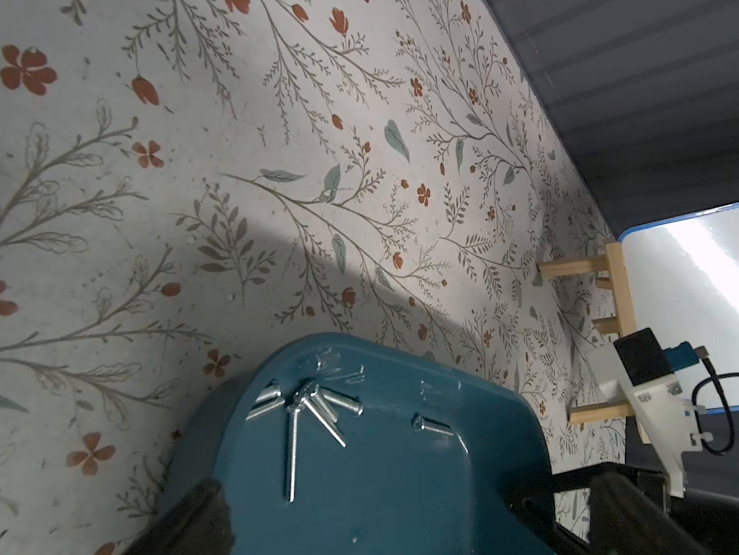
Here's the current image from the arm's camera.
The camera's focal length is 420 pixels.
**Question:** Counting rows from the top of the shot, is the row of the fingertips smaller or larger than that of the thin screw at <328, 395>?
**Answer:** Larger.

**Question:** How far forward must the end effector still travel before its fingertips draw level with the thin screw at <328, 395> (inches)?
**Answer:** 4.2 inches.

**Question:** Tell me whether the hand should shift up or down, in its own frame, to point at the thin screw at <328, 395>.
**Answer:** Down.

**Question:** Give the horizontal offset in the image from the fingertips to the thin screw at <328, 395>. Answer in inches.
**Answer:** 1.6 inches left.

